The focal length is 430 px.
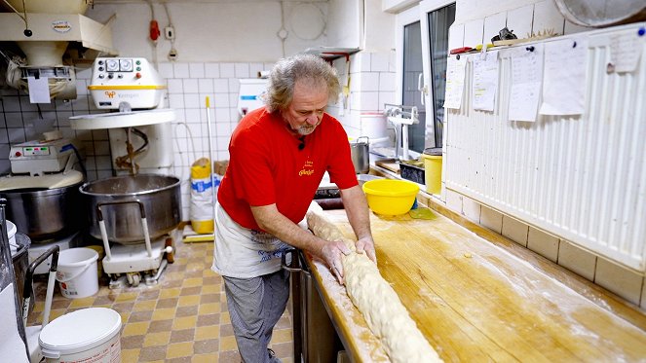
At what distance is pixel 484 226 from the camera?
1.65m

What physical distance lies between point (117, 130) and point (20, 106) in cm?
92

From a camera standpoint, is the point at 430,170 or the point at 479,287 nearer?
the point at 479,287

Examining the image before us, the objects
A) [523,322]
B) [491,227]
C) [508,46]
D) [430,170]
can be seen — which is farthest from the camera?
[430,170]

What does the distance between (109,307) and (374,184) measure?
1.88 m

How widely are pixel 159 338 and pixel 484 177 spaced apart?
1.93m

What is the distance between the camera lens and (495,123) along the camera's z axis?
132 centimetres

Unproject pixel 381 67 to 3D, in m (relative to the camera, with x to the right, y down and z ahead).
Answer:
(0.39, -0.76, 2.89)

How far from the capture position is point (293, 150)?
1482 mm

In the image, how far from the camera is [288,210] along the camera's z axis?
1.61m

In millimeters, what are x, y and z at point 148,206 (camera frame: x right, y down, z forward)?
(-1166, 169, 2895)

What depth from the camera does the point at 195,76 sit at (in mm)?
3826

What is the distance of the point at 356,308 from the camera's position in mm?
1152

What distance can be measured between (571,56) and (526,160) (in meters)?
0.30

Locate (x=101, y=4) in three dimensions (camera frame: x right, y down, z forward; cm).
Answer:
(-182, -146, 356)

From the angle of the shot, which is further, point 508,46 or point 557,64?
point 508,46

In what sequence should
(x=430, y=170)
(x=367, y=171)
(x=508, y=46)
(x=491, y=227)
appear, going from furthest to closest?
(x=367, y=171) > (x=430, y=170) > (x=491, y=227) > (x=508, y=46)

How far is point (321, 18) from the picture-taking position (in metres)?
3.91

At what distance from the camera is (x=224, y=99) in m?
3.92

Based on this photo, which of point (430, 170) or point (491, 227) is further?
point (430, 170)

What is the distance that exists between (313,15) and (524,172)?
10.3 ft

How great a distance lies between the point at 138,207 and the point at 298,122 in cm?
189

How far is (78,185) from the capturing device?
316cm
